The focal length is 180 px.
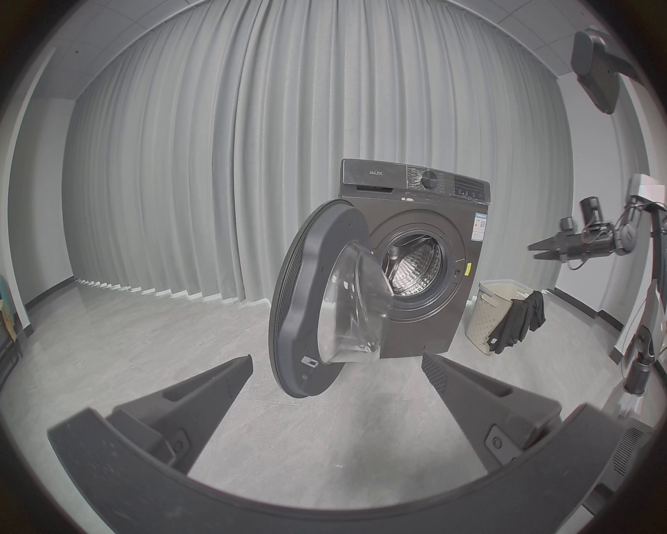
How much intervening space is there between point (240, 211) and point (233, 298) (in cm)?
65.2

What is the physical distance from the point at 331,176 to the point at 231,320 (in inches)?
43.09

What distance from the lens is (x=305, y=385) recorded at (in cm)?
27.5

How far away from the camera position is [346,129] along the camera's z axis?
94.9 cm

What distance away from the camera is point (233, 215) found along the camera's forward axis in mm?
1037

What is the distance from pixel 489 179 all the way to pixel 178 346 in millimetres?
2309

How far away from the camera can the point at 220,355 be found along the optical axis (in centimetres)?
76.4

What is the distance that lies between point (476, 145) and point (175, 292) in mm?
2605

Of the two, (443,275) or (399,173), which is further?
(443,275)

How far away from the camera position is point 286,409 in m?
0.554

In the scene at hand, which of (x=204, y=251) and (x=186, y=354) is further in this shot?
(x=204, y=251)

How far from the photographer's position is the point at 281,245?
1168 mm

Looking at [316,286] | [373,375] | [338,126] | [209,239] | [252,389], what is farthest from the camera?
[209,239]

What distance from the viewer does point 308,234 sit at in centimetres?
26.3

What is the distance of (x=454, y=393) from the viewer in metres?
0.064

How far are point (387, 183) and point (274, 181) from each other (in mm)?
764

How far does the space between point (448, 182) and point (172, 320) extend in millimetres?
1690

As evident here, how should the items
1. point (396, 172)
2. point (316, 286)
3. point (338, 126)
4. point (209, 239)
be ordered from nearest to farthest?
point (316, 286)
point (396, 172)
point (338, 126)
point (209, 239)

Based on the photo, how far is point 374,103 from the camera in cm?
88.7

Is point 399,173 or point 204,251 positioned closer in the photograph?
point 399,173

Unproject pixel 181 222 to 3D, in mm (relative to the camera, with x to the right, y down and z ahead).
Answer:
(-1100, -319, 1050)

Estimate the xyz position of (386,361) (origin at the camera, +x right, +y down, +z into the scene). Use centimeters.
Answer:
(25.8, 45.9, 79.3)

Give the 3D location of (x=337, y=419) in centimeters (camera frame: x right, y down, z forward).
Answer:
(1.6, 54.8, 52.5)
